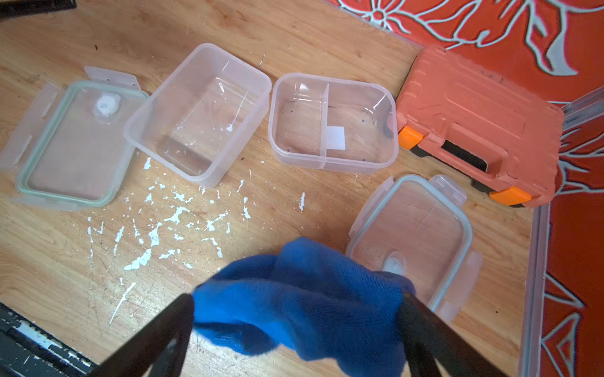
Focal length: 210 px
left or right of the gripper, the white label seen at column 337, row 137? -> right
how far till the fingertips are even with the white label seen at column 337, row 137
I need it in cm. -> 31.9 cm
